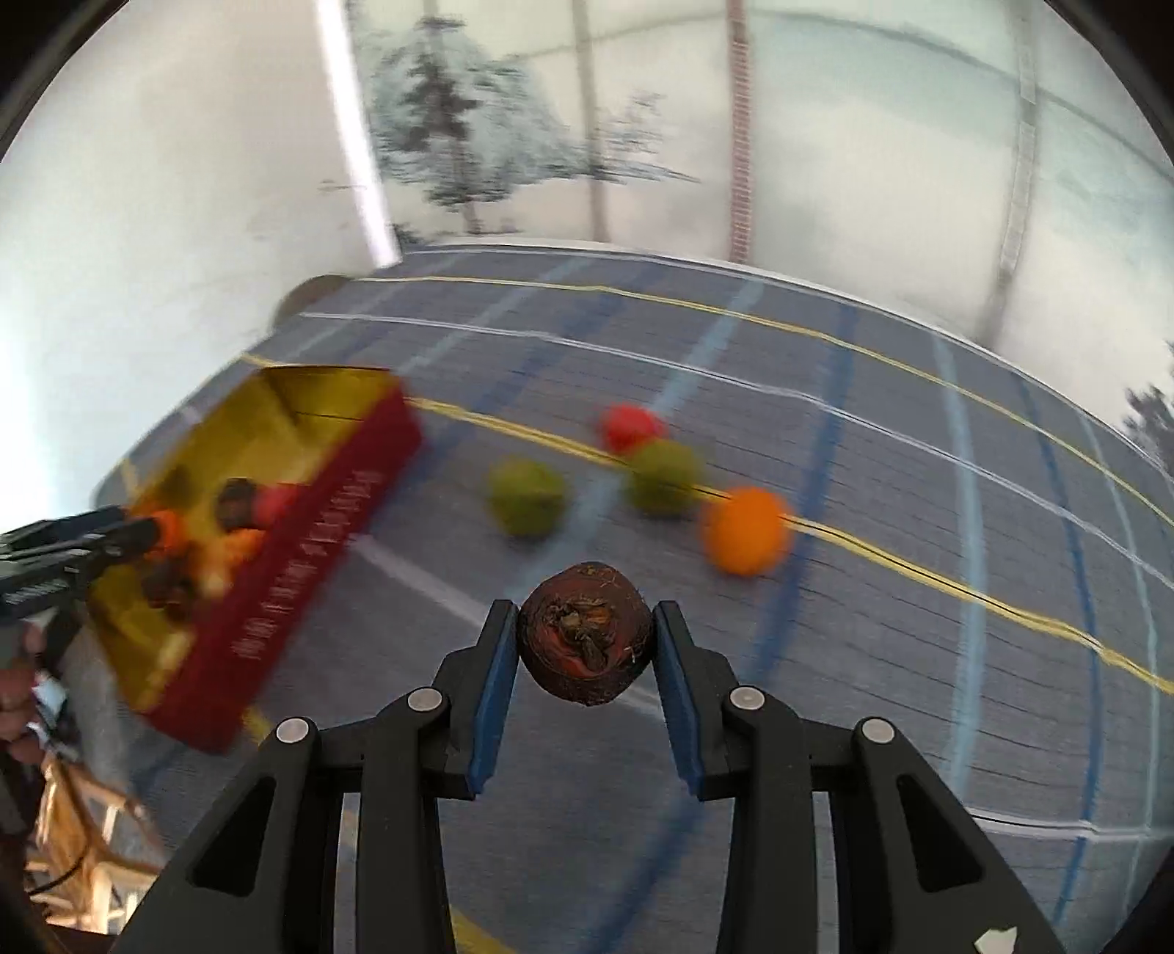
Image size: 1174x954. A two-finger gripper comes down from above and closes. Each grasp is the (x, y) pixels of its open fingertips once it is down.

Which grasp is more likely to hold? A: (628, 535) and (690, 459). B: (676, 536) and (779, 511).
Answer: A

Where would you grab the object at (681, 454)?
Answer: [[610, 507], [705, 474]]

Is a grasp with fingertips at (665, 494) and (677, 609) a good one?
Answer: No

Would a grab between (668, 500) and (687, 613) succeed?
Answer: No

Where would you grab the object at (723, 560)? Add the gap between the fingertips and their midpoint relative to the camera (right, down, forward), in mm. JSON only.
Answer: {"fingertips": [[729, 486], [757, 619]], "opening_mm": 73, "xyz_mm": [71, 21, 189]}

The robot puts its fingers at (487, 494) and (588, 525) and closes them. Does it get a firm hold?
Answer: Yes

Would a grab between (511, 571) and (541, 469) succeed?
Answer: Yes

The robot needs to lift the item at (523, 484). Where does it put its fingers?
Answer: [[474, 531], [590, 499]]

